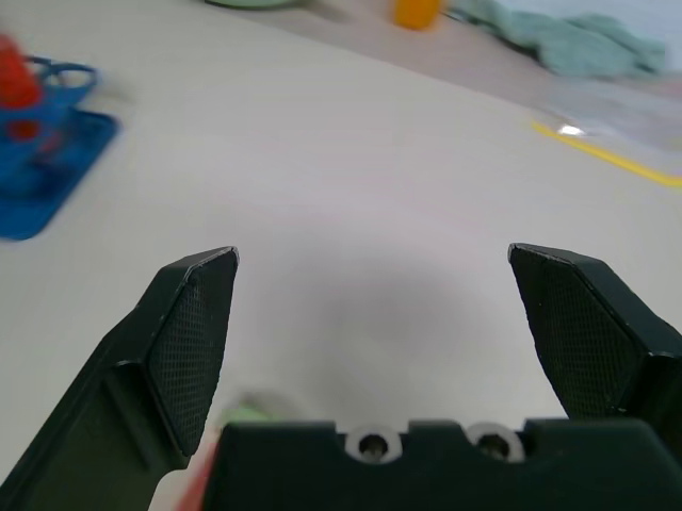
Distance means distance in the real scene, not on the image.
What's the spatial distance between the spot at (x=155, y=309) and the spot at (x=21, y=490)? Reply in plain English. ~1.1 inches
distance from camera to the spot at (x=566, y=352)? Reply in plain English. About 3.1 inches.
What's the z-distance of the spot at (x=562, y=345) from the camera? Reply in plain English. Its depth is about 3.1 inches.
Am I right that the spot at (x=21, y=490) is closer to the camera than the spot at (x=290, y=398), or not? Yes
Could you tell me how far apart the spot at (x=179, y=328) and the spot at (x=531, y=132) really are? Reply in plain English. Approximately 16.5 inches.
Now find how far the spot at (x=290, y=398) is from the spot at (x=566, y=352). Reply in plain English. The distance is about 5.9 inches.
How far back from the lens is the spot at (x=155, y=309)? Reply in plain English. 2.7 inches or so.
